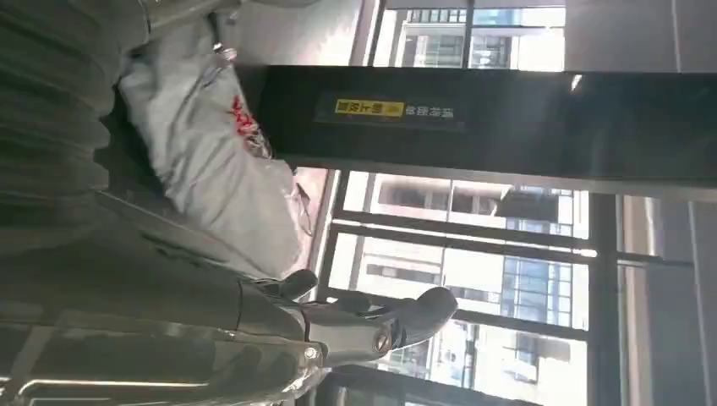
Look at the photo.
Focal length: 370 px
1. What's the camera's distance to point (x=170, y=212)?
approx. 38.3 cm
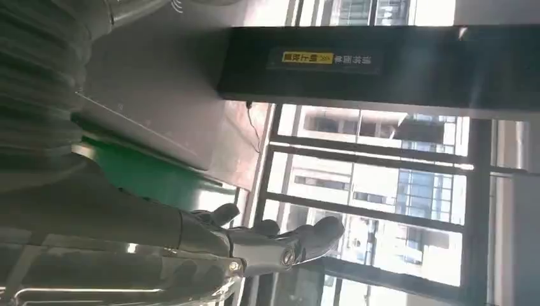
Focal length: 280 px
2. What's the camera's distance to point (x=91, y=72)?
approx. 26.6 cm
